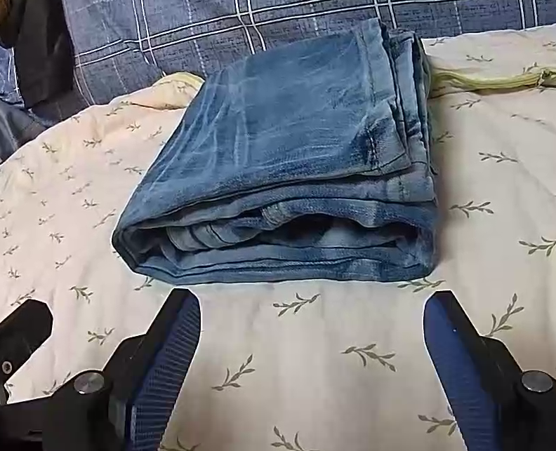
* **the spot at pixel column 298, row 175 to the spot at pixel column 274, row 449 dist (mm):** 137
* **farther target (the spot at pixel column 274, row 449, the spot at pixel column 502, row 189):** spot at pixel column 502, row 189
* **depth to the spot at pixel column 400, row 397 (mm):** 185
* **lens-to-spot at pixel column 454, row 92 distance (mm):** 322
